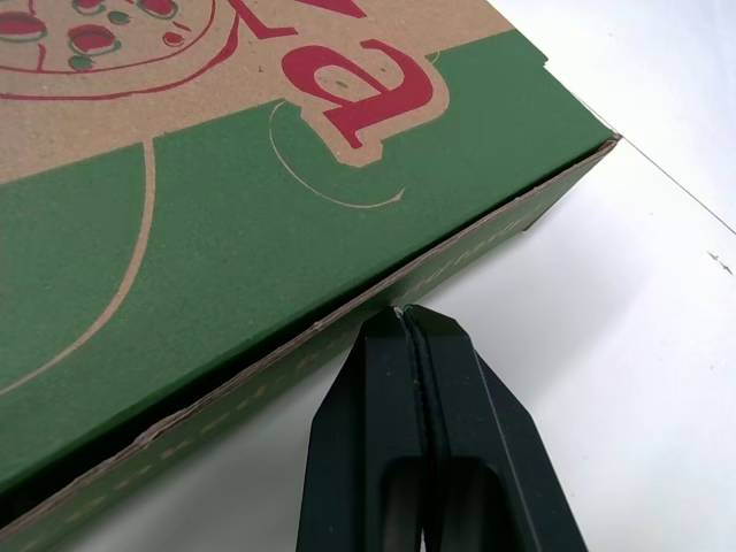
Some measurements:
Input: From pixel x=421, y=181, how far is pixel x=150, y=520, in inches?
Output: About 3.5 in, straight-line.
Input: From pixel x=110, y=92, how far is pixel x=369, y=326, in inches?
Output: About 2.7 in, straight-line.
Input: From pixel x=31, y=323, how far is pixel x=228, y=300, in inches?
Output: About 1.1 in, straight-line.
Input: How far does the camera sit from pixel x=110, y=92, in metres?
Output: Maybe 0.086 m.
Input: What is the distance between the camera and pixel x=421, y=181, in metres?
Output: About 0.094 m.
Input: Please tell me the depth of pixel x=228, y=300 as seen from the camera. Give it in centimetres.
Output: Pixel x=228, y=300 sits about 7.2 cm away.
